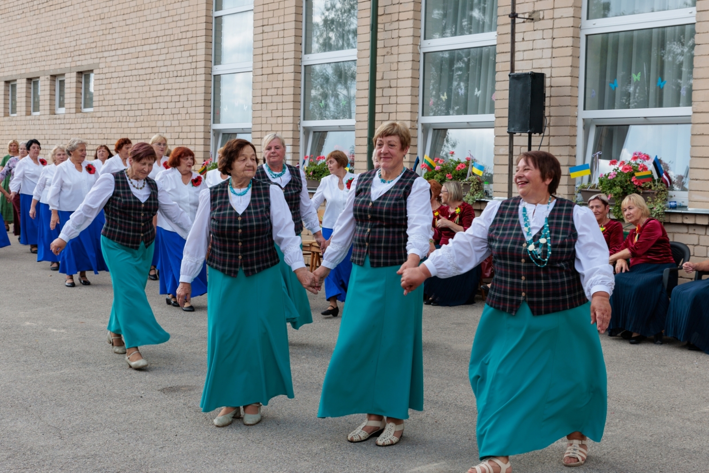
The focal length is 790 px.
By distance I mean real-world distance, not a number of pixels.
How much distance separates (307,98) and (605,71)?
18.1 feet

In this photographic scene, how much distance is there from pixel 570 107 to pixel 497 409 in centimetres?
652

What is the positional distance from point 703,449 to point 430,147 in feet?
25.7

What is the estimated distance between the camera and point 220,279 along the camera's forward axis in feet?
16.3

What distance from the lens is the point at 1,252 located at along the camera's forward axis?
1445 cm

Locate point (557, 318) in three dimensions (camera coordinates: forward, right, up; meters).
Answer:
(4.01, 1.03, -0.41)

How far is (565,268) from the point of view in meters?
4.02

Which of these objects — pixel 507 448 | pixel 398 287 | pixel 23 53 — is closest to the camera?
pixel 507 448

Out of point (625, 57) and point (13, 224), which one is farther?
point (13, 224)

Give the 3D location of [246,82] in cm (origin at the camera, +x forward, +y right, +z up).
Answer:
(1482, -203, 288)

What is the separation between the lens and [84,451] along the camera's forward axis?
4.42 metres

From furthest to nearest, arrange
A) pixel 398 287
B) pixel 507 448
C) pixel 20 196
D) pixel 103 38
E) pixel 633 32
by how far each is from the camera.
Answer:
pixel 103 38, pixel 20 196, pixel 633 32, pixel 398 287, pixel 507 448

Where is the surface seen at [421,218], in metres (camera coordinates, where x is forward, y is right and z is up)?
(4.68, 0.39, 0.10)

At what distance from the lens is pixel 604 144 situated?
32.3ft

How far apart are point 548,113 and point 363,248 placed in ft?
19.1

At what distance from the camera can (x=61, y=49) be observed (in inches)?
758

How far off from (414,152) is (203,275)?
12.9ft

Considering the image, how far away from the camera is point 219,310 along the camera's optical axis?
195 inches

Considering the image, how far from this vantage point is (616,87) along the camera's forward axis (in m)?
9.75

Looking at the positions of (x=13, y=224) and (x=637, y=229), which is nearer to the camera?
(x=637, y=229)

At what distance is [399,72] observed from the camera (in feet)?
38.6

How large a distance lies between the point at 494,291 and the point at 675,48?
20.9 ft

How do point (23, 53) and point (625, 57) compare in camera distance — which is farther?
point (23, 53)
